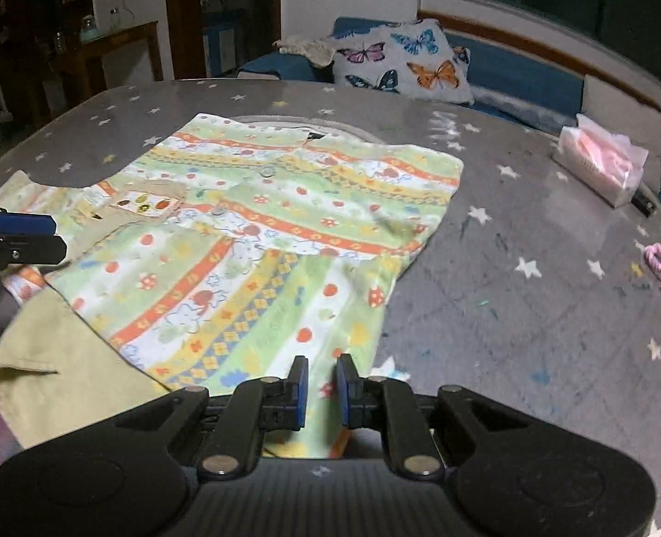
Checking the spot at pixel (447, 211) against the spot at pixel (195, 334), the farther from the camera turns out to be the spot at pixel (447, 211).
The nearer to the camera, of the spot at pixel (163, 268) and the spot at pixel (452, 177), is the spot at pixel (163, 268).
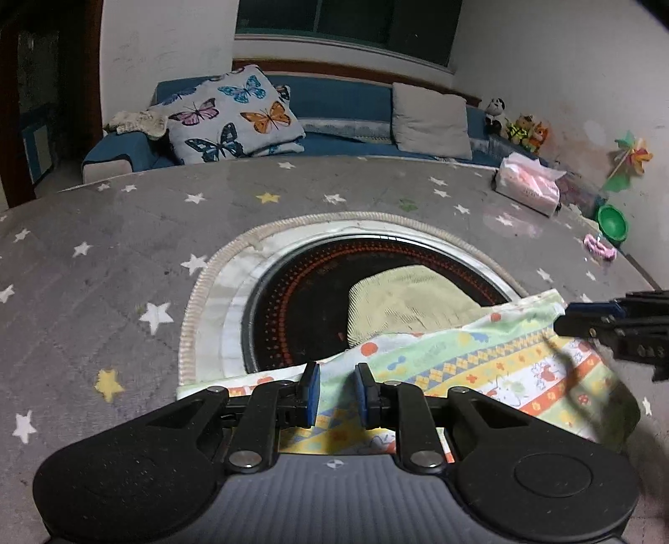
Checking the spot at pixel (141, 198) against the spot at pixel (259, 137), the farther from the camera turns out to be the spot at pixel (259, 137).
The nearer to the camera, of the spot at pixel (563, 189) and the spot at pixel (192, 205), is the spot at pixel (192, 205).
